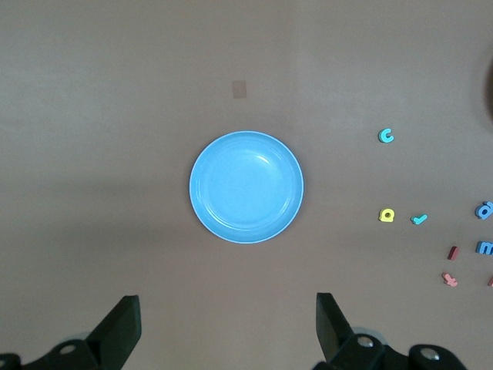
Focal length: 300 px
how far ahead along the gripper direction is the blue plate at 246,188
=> approximately 14.9in
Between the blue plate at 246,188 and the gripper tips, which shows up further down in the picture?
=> the gripper tips
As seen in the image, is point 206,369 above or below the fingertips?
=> below
